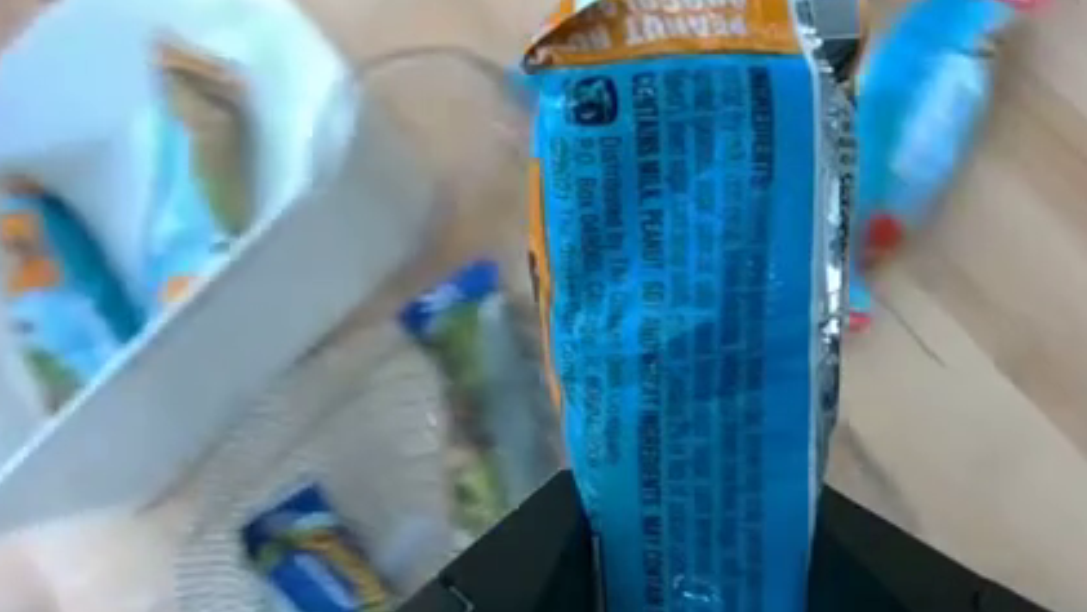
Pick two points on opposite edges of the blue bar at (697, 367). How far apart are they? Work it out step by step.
Actual span ≈ 2.8 cm
Edges: (560, 377), (838, 358)
Span in pixels = √((838 - 560)² + (377 - 358)²) = 279 px
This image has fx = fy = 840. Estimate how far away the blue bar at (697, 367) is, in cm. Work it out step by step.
Depth = focal length × actual span / span in pixels = 840 × 2.8 / 279 = 8.4 cm
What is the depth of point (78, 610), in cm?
31.0
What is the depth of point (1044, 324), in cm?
25.3
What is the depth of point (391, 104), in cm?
30.9
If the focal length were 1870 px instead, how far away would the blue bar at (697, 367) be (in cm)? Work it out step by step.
Depth = focal length × actual span / span in pixels = 1870 × 2.8 / 279 = 18.8 cm
